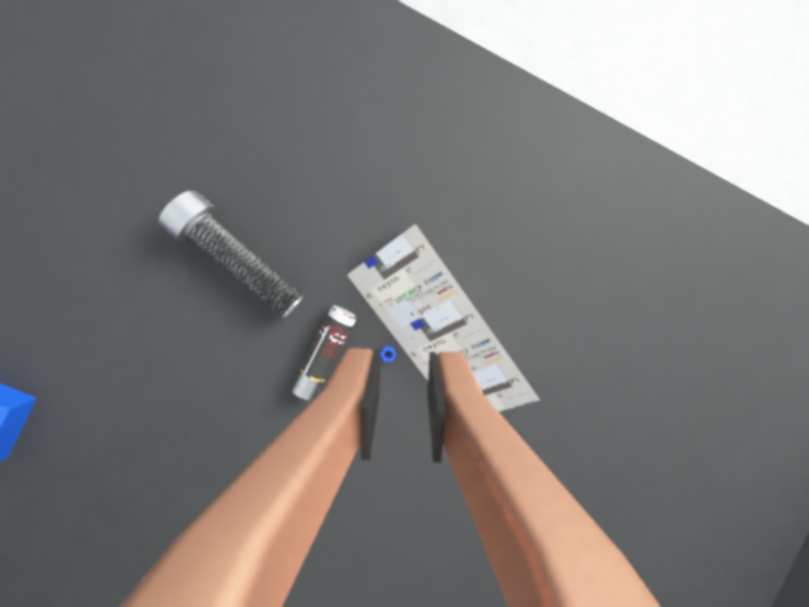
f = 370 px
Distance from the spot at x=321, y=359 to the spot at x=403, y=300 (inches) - 3 inches
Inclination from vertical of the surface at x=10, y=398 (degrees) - 0 deg
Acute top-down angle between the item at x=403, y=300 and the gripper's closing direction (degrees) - 52 deg
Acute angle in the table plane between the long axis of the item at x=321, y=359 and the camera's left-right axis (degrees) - 62 deg
